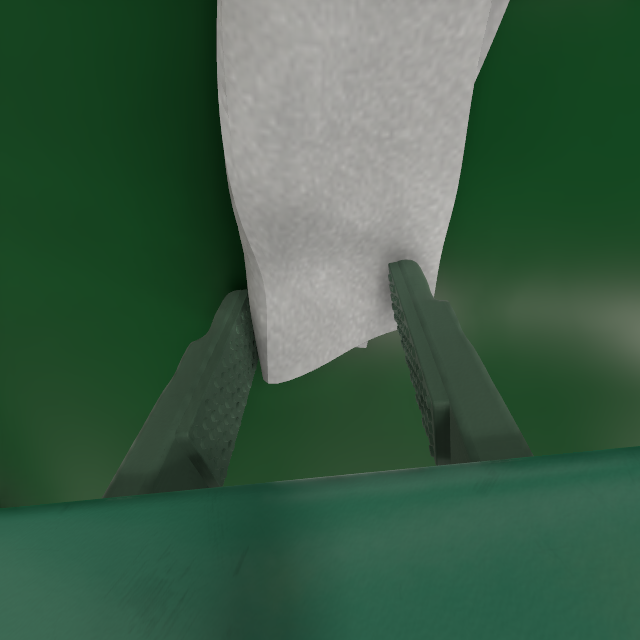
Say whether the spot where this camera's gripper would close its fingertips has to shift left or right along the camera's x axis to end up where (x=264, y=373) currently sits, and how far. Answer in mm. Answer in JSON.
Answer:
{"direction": "left", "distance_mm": 21}

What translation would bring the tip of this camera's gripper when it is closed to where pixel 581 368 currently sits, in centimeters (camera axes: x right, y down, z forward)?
(11.6, 3.5, 1.0)

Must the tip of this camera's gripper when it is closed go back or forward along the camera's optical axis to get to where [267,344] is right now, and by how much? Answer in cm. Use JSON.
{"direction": "back", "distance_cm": 2.9}

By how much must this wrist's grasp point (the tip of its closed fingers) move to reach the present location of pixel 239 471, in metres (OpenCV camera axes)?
(-0.049, 0.103, 0.061)

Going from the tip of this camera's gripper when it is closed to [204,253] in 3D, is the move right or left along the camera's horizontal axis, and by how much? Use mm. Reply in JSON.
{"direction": "left", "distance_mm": 45}

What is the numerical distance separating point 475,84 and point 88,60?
0.363ft

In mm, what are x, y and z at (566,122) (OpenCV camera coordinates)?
(74, -59, 104)

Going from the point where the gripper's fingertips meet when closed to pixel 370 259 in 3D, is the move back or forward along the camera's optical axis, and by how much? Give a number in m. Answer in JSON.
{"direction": "back", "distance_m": 0.018}

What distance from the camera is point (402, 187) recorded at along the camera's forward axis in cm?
11.3

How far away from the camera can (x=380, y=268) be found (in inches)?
5.12

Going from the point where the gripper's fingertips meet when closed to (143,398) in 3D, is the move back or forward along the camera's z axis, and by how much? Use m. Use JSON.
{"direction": "forward", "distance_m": 0.029}

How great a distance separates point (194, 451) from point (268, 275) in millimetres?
55

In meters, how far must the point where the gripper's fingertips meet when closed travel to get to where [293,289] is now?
0.03

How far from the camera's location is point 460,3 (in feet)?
0.29

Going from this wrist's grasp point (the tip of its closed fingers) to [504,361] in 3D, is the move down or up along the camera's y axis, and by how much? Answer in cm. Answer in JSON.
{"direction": "down", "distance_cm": 3.1}

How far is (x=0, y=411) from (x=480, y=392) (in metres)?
0.23

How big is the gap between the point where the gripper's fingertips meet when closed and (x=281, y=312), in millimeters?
35

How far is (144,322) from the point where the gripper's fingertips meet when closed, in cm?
7.8

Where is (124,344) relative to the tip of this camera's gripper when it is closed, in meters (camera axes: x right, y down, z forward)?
(-0.089, 0.024, 0.010)

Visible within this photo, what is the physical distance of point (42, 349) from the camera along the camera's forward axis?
6.23 inches
